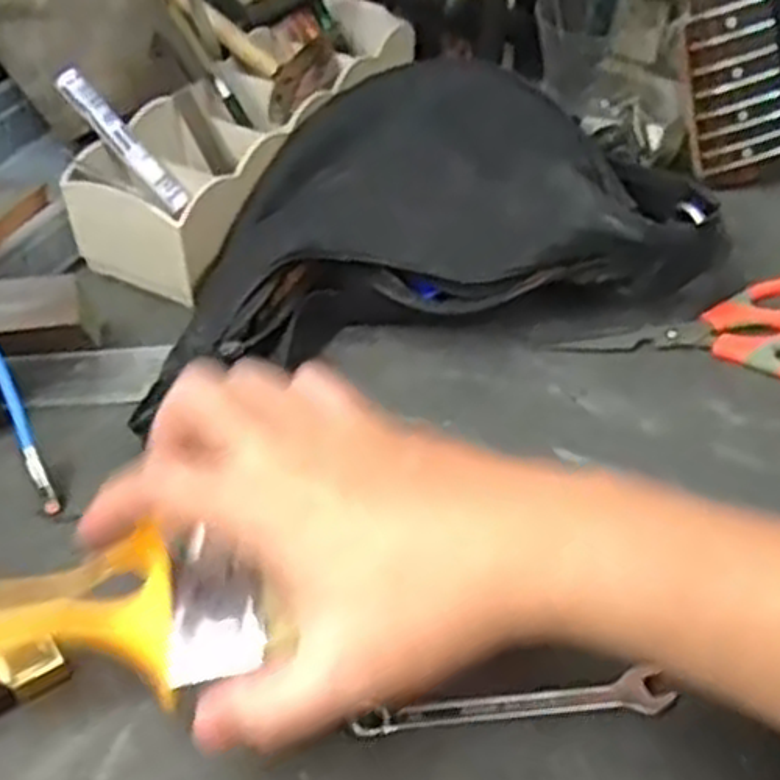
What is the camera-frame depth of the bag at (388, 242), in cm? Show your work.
Edges: (138, 402), (719, 245)
True size across the view ≈ 34.0 cm
Size in the image = √((719 − 138)² + (402 − 245)²) = 602 px
Focal length ≈ 1060 px
Distance = focal length × true size ÷ size in the image = 1060 × 34.0 ÷ 602 = 59.9 cm
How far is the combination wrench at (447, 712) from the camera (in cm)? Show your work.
Edges: (349, 722), (678, 696)
True size across the view ≈ 13.5 cm
Size in the image = √((678 − 349)² + (722 − 696)²) = 330 px
Distance = focal length × true size ÷ size in the image = 1060 × 13.5 ÷ 330 = 43.4 cm
